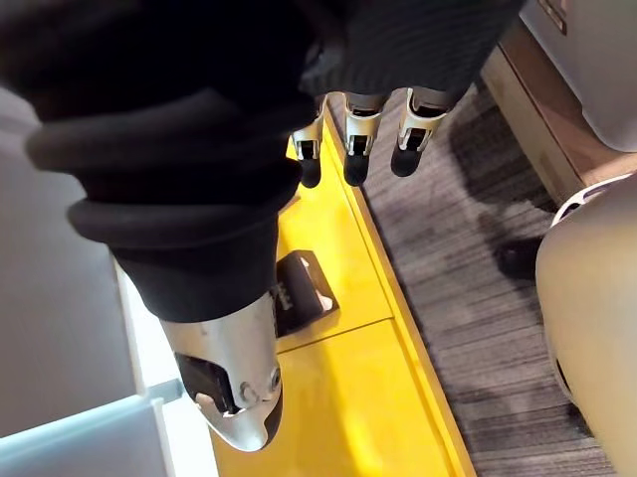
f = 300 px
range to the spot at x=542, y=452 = 49.7 centimeters
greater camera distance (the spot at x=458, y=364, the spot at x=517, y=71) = the spot at x=458, y=364
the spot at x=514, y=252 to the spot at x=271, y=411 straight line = 59.2 centimeters
